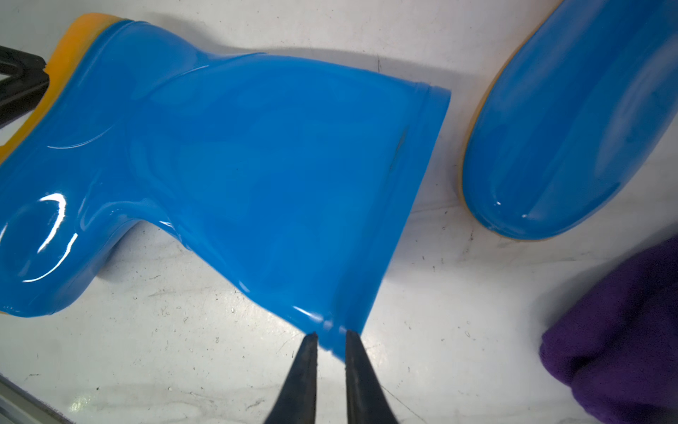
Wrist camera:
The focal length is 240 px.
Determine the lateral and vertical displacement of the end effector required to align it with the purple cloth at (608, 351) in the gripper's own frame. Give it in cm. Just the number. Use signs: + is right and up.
[14.5, -3.3]
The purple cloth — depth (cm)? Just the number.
12.8
